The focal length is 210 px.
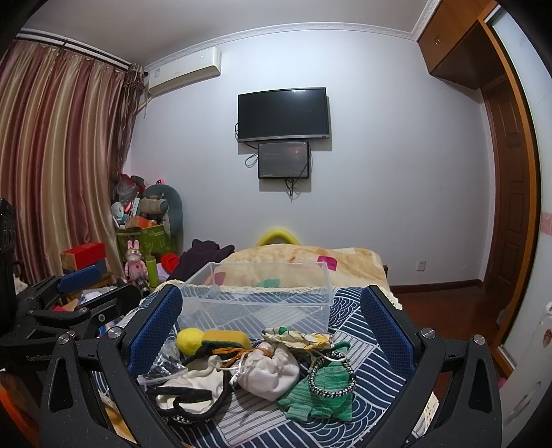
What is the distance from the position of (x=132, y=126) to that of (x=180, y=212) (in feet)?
4.03

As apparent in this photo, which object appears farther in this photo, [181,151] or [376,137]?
[181,151]

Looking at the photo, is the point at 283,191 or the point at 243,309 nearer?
the point at 243,309

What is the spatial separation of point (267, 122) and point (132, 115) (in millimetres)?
1543

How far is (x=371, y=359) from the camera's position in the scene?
216 millimetres

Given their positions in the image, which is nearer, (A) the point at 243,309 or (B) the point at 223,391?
(B) the point at 223,391

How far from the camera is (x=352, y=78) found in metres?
1.36

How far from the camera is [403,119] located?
133.5 centimetres

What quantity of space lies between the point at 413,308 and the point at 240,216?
1655 mm

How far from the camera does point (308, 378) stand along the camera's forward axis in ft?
0.61

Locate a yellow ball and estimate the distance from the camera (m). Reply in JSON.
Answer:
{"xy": [189, 339], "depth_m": 0.265}

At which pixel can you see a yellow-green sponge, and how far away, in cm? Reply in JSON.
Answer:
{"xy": [226, 337], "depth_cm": 26.3}

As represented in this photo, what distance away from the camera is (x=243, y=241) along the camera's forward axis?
1.82 metres

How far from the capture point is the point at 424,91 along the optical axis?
1.22m

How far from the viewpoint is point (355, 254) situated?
0.92 m

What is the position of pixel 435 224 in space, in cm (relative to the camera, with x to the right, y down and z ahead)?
(141.9, -3.5, 142.8)

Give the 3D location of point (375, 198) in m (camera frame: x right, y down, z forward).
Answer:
(0.826, -0.238, 1.521)

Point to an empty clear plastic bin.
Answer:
[258, 297]

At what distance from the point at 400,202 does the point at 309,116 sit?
3.227 feet

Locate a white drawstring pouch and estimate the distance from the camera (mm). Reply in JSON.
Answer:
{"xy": [270, 369], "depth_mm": 183}

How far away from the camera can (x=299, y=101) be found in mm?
1439
